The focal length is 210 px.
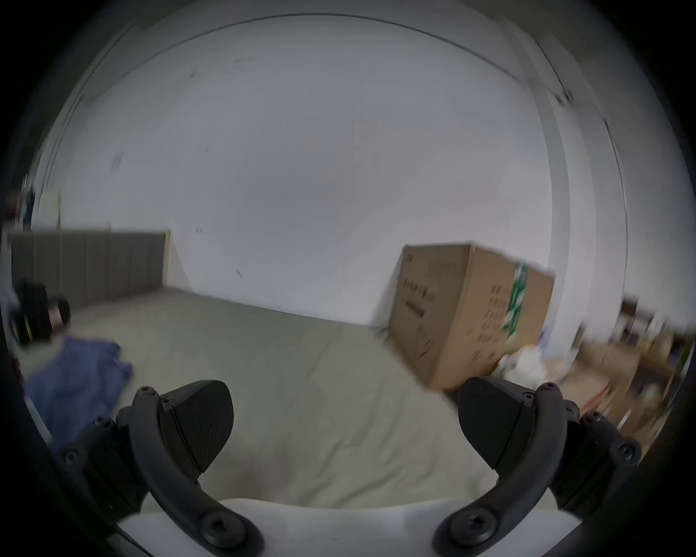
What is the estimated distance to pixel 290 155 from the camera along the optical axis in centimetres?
102.8

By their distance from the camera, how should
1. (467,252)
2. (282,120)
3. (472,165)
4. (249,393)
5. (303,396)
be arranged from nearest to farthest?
(249,393) → (303,396) → (467,252) → (282,120) → (472,165)

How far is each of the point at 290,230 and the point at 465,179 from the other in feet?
3.767

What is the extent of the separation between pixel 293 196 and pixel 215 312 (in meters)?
0.741

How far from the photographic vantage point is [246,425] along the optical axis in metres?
0.330

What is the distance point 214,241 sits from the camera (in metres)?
1.064

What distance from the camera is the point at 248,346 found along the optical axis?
2.149 feet

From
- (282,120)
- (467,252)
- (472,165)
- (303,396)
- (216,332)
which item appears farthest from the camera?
(472,165)

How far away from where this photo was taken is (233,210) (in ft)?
3.445

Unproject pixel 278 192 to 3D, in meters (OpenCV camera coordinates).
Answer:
(-0.391, -0.492, 1.056)

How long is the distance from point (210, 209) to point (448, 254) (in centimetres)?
130.2

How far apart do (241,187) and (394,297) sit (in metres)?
1.119

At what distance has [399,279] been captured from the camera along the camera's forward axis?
1169 mm

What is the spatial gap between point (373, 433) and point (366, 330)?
2.365 ft

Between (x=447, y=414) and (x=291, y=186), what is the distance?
1246mm

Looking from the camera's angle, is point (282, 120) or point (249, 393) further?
point (282, 120)

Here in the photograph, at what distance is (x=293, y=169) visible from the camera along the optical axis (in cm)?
104.3

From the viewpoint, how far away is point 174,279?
1.061 meters

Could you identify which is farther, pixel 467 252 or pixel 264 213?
pixel 264 213

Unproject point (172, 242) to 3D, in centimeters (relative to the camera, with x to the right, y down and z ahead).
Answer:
(-116.8, -24.2, 103.2)

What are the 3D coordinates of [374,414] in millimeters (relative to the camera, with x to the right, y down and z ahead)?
(69, 353, 461)

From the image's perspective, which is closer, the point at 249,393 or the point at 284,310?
the point at 249,393

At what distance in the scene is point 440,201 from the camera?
1.115 m
